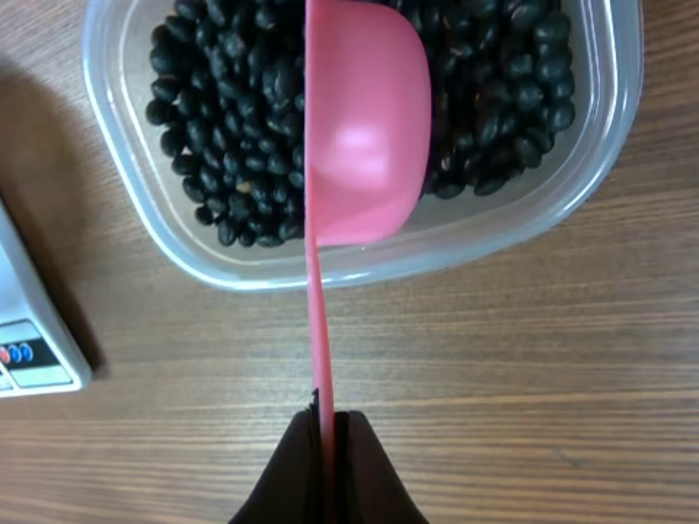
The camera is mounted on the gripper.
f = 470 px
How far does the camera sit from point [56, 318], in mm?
307 mm
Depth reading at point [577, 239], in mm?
197 mm
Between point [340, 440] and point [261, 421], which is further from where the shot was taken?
point [261, 421]
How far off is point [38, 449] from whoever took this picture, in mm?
402 mm
